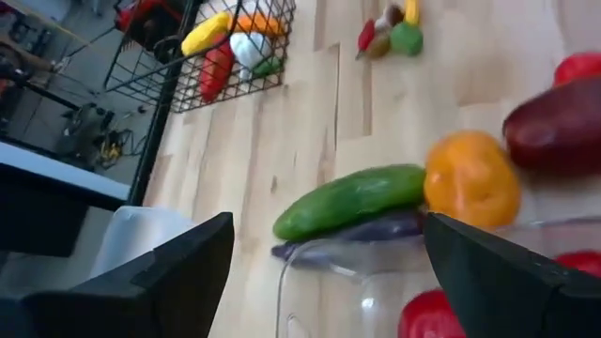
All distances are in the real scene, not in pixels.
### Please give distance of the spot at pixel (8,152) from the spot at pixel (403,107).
The vector from the spot at pixel (8,152) to the spot at pixel (403,107) has a length of 1672 millimetres.

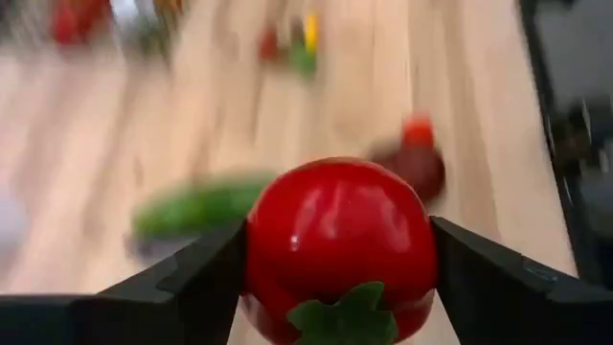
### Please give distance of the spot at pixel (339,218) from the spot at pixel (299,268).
The vector from the spot at pixel (339,218) to the spot at pixel (299,268) has a length of 17 millimetres.

